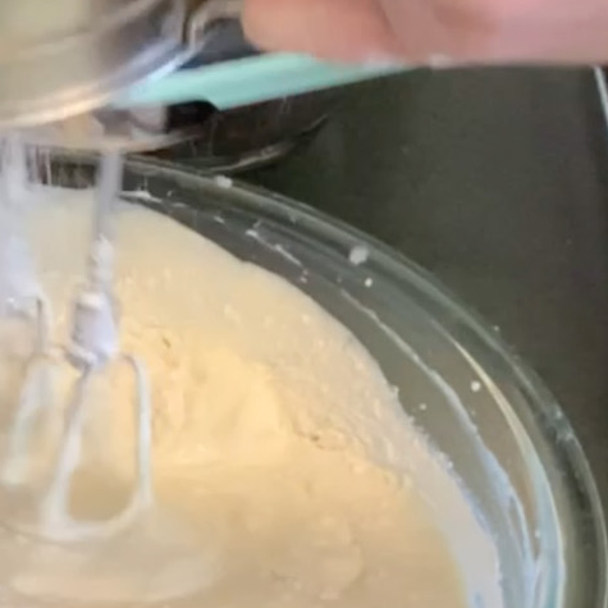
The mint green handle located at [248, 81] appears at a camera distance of 522 mm.
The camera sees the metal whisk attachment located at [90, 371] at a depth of 652 mm.
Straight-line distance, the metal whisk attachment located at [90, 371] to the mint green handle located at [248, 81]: 146 mm.
